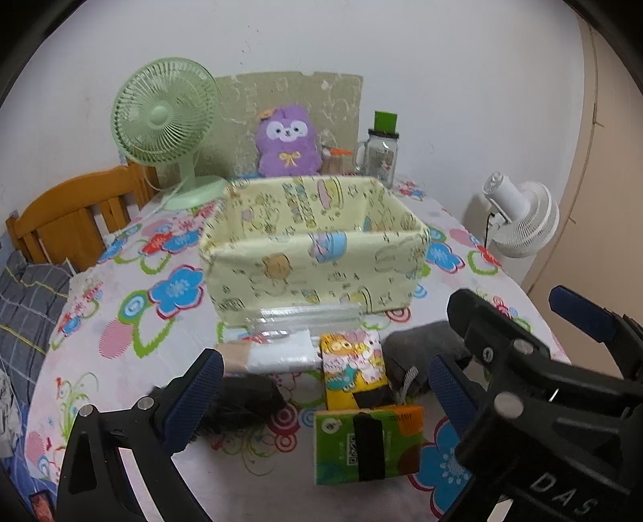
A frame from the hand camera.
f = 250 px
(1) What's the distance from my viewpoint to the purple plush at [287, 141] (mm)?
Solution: 461 mm
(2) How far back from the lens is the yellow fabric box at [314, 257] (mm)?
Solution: 184 mm
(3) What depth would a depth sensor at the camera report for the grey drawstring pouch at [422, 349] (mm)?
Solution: 180 mm
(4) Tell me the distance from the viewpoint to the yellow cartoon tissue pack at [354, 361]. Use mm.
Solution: 188 mm
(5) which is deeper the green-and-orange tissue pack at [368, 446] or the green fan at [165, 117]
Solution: the green fan
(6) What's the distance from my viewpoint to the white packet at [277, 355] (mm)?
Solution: 196 mm
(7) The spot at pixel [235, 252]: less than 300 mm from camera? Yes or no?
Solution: yes
